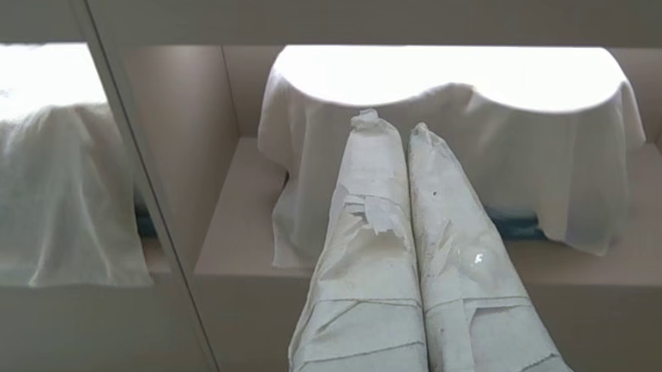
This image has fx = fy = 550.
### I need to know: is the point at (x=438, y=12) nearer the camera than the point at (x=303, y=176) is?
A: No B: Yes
B

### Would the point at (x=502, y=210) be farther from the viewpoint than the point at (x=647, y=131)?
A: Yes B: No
B

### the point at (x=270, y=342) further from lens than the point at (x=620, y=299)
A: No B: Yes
B

